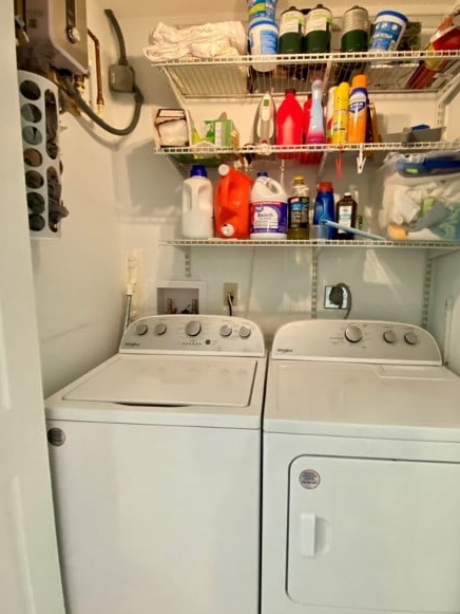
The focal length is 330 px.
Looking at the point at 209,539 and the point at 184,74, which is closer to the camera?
the point at 209,539

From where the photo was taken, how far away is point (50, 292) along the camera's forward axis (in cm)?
143

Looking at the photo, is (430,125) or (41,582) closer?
(41,582)

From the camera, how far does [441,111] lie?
1.63 metres

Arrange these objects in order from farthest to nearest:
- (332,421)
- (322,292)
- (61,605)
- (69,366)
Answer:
(322,292) > (69,366) > (61,605) > (332,421)

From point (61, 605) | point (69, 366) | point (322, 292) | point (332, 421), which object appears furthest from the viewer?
point (322, 292)

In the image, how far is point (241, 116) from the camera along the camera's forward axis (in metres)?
1.83

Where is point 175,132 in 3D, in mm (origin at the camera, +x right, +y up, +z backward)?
(-257, 849, -1600)

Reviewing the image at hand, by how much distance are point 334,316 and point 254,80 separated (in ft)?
4.33

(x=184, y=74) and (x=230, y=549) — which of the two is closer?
(x=230, y=549)

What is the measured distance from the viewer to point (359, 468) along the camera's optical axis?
988 mm

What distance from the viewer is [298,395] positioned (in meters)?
1.18

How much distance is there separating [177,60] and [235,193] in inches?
24.0

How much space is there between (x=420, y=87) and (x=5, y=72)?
5.88ft

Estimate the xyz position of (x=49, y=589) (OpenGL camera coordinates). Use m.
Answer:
(-0.58, -0.91, -1.15)

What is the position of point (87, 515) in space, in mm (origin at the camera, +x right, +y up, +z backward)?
(-480, -707, -1194)

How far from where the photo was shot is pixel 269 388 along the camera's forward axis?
1.25 m

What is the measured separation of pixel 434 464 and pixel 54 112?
1692 mm

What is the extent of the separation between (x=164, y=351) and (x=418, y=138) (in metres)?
1.57

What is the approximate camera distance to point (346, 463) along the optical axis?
0.99 metres

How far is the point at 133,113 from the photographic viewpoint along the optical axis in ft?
6.24

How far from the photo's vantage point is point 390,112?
1.68 meters

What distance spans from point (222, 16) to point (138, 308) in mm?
1686
